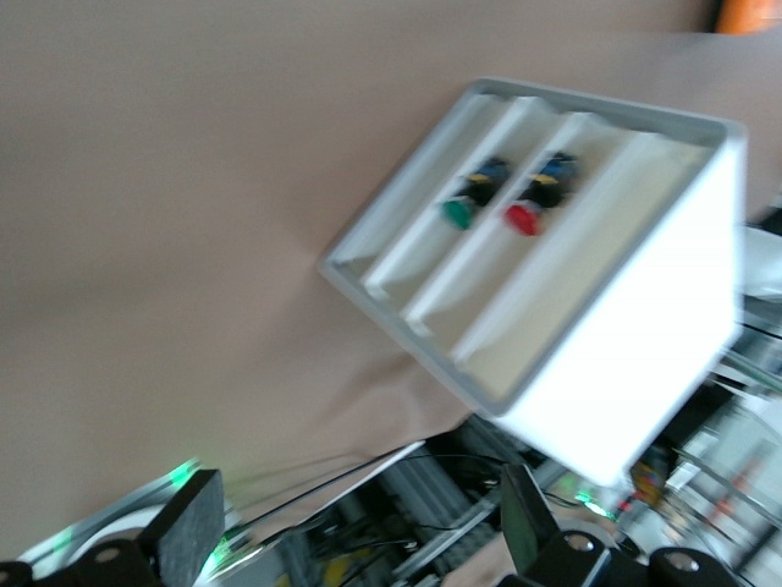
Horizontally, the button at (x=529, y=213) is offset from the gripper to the right.
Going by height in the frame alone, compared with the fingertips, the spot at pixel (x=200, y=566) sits lower.
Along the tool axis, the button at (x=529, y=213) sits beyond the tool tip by 0.266m.
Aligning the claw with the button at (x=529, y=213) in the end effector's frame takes 0.129m to the right and 0.115m up.
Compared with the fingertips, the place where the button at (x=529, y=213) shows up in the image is higher.
